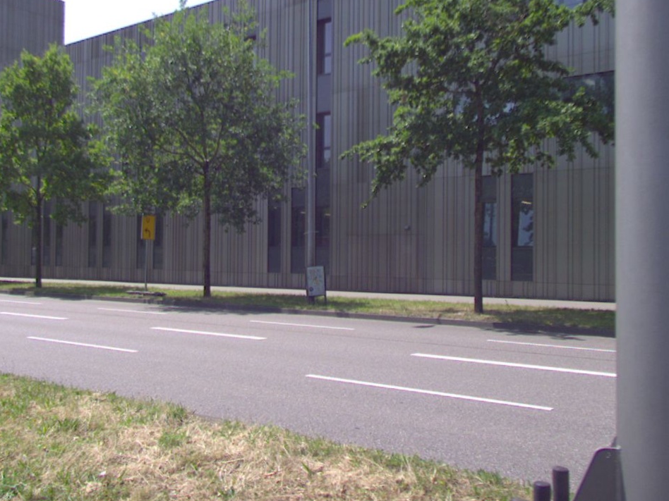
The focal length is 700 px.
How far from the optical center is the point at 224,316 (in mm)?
18966

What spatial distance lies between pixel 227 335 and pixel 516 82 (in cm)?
928

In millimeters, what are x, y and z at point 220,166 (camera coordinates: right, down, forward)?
(-4503, -3214, 27409)

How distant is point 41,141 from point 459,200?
17050 millimetres

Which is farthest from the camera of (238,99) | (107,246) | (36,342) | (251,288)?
(107,246)

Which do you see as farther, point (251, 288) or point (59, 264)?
point (59, 264)

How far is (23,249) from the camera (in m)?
42.3

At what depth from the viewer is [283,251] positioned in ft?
101

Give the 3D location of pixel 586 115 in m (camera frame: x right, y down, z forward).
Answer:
(5.78, -3.04, 16.68)

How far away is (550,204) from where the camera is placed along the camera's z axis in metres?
24.3

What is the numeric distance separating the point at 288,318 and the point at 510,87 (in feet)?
25.9

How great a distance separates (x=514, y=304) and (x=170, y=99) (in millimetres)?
12482

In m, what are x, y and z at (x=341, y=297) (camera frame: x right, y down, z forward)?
(0.23, 1.60, 24.90)

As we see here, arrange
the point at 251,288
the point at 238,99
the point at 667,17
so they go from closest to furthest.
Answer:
the point at 667,17 → the point at 238,99 → the point at 251,288

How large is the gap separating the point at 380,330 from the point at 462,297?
422 inches

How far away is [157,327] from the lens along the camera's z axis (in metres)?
14.9

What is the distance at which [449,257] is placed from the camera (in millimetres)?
26397

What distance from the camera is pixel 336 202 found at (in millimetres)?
29252

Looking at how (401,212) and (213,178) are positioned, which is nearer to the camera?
(213,178)

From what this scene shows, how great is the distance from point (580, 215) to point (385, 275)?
7582 millimetres

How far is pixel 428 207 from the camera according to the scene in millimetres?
26875

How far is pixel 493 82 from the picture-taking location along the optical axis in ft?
57.6

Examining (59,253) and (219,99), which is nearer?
(219,99)
